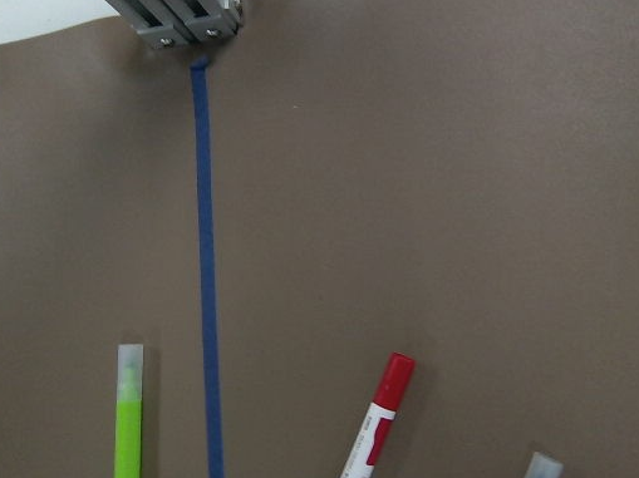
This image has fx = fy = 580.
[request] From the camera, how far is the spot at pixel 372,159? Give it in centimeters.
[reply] 36.4
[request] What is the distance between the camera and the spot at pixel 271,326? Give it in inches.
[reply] 14.3
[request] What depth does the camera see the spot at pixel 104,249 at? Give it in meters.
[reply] 0.402
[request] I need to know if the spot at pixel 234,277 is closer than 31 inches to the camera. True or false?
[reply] true
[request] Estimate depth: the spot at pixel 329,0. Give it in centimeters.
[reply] 38.6
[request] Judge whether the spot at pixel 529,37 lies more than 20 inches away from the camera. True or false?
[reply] false
